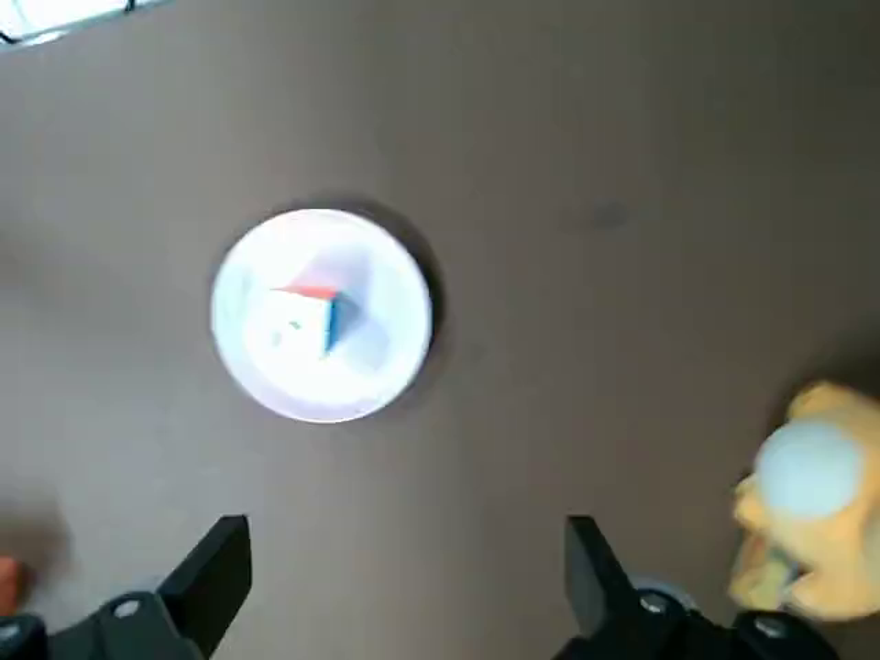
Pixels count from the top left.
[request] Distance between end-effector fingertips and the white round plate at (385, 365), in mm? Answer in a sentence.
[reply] Measured from the fingertips, the white round plate at (385, 365) is 320 mm away.
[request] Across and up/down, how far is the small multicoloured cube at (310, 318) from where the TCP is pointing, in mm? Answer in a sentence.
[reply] To face the small multicoloured cube at (310, 318) head-on, the hand should translate 97 mm to the left and 34 mm up.
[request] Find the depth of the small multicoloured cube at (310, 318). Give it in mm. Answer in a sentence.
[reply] Along the camera's viewing axis, the small multicoloured cube at (310, 318) is 424 mm out.
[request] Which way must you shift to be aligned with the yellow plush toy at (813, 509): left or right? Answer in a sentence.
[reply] To grasp the yellow plush toy at (813, 509), the jaws have to slide right.
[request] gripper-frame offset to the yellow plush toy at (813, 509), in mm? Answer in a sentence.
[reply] Go 280 mm to the right, 102 mm down and 223 mm forward.
